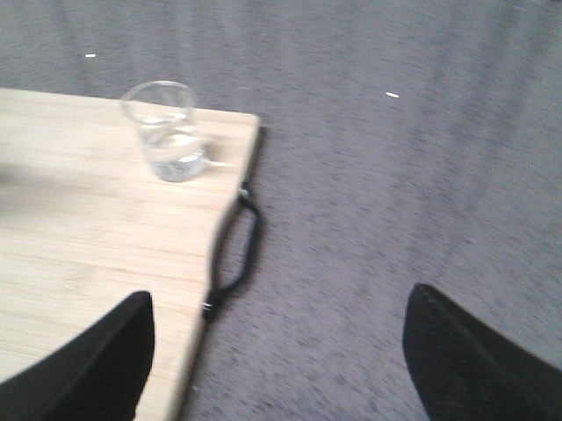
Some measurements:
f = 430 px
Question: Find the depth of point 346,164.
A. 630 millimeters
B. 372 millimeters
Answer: B

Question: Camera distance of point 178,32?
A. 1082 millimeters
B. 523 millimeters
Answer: B

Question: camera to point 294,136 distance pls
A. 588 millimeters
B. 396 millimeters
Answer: B

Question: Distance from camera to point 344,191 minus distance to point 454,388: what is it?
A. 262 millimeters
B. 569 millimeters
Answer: A

